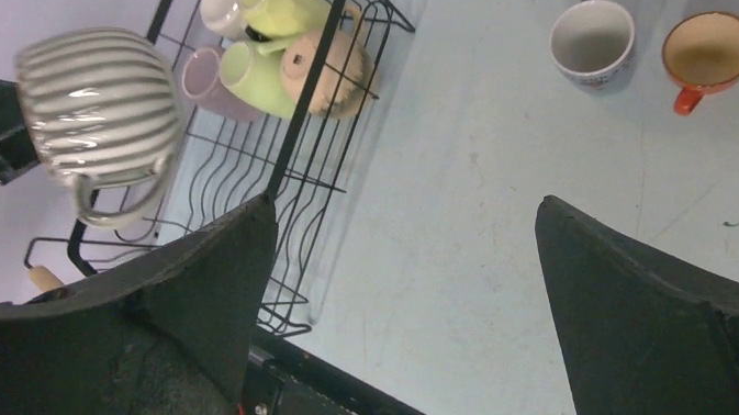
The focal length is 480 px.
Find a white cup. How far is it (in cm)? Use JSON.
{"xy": [592, 38], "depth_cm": 43.2}
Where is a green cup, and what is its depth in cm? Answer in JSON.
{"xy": [249, 69], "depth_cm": 54.1}
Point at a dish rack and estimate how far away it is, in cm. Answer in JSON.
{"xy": [226, 178], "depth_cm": 70.2}
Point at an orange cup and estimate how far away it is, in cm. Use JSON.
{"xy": [712, 42], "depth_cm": 40.2}
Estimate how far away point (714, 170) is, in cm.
40.0
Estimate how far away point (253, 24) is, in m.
0.561
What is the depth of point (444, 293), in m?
0.495
